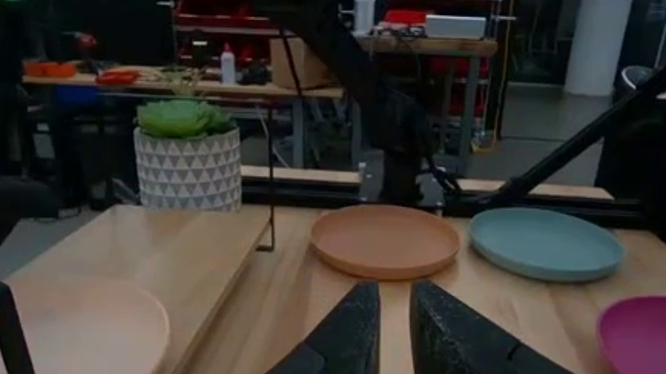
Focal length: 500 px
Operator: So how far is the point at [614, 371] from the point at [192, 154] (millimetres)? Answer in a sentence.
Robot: My estimate is 499 mm.
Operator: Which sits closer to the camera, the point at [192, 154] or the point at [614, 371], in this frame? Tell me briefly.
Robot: the point at [614, 371]
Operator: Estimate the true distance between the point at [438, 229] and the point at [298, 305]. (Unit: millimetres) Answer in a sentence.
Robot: It's about 254 mm.
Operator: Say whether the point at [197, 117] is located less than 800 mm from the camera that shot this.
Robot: Yes.
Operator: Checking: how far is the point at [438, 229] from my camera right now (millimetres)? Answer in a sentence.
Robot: That's 658 mm.
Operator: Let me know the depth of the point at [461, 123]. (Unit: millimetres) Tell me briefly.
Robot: 2994 mm, roughly.
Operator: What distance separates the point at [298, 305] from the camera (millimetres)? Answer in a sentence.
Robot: That's 483 mm.
